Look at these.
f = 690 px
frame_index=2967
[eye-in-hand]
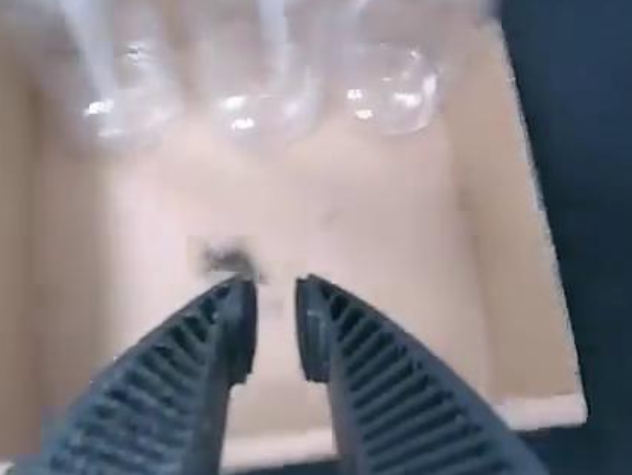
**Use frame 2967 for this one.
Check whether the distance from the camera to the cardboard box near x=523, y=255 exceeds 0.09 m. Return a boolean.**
True

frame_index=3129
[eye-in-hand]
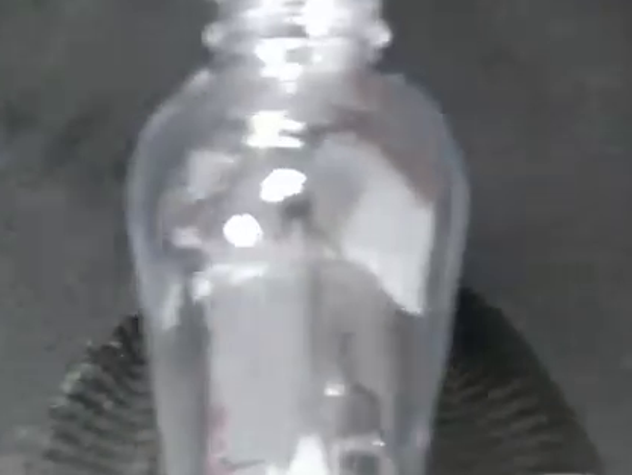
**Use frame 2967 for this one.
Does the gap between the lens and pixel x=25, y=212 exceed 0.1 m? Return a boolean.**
True

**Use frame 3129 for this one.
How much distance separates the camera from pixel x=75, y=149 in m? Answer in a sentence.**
I'd say 0.117 m.

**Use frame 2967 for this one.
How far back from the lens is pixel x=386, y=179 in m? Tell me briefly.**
Close to 0.237 m.

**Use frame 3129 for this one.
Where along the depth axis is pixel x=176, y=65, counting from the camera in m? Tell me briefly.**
Approximately 0.110 m.

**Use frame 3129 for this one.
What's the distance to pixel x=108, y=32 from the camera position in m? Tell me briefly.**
Close to 0.109 m.

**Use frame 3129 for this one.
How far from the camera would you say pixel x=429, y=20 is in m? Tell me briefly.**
Roughly 0.108 m from the viewpoint.

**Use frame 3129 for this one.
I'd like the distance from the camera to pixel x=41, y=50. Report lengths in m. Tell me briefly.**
Around 0.110 m.

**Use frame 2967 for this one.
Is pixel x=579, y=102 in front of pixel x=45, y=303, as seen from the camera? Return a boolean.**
False

